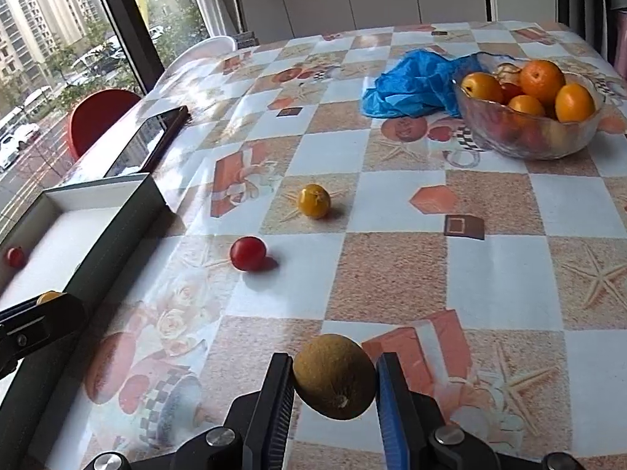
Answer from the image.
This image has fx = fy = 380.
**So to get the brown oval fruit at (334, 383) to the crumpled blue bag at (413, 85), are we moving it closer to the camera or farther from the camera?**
Farther.

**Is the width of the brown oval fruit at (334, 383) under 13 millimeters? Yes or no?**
No.

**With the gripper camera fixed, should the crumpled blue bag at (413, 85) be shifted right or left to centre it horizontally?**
Left.

